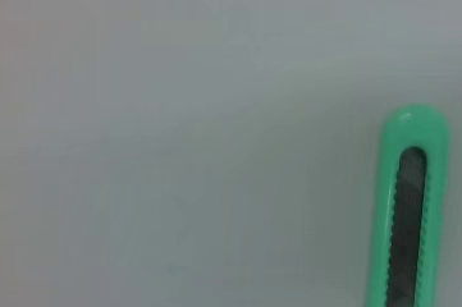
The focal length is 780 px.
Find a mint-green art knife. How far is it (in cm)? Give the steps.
Position in the image: (415, 132)
Edges: (368, 285), (433, 291)
Apparent span = √((433 − 368)² + (291 − 285)²) = 65 px
Real span ≈ 1.5 cm
Depth = focal length × real span / apparent span = 780 × 1.5 / 65 = 18.0 cm
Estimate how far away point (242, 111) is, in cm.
19.3
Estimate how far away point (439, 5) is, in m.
0.19
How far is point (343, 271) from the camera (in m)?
0.19
